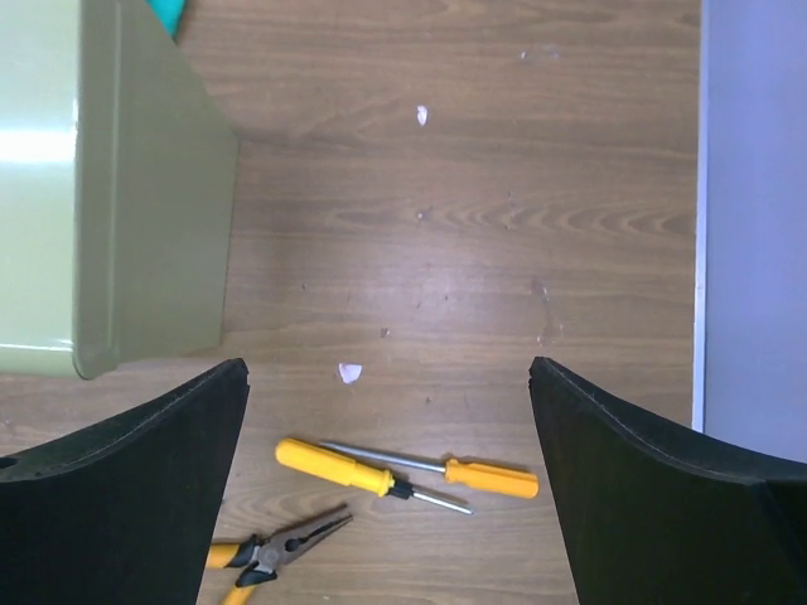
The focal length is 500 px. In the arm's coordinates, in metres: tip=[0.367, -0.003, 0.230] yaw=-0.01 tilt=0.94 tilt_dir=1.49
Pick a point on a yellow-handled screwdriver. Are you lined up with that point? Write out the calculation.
Yellow-handled screwdriver: pixel (486, 478)
Spot straight below the gripper: (371, 350)
Offset right in the image ≈ 0.081 m
Offset up in the image ≈ -0.092 m
Image right, in the arm's axes = (cos(yaw), sin(yaw)) = (cos(-0.01), sin(-0.01)) = (1.000, -0.010)
Image up, in the arm's axes = (-sin(yaw), cos(yaw)) = (0.010, 1.000)
Move = offset right × image right + offset up × image up = 0.081 × (1.000, -0.010) + (-0.092) × (0.010, 1.000) = (0.080, -0.093) m
Goal = tip + move = (0.367, -0.003) + (0.080, -0.093) = (0.447, -0.096) m
Length of the move = √(0.080² + (-0.093)²) = 0.123 m
Lined up (within 0.02 m)? 0.123 ≥ 0.02, so no
